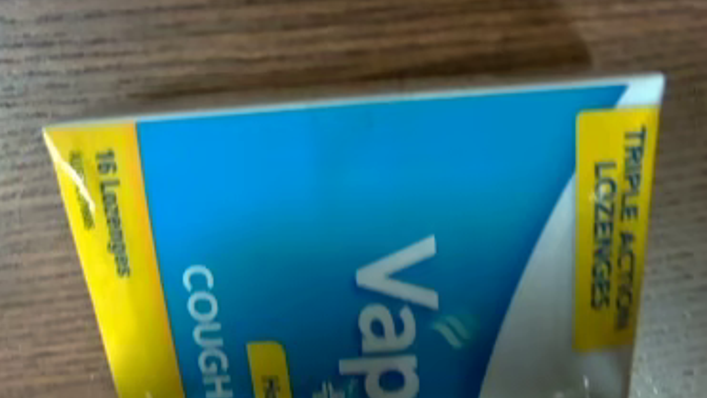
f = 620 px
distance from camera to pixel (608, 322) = 0.09 m.
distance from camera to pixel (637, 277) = 0.08 m.
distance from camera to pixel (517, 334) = 0.09 m.
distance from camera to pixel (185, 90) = 0.11 m.
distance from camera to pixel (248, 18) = 0.10 m.
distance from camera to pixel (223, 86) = 0.11 m.
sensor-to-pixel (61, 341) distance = 0.12 m.
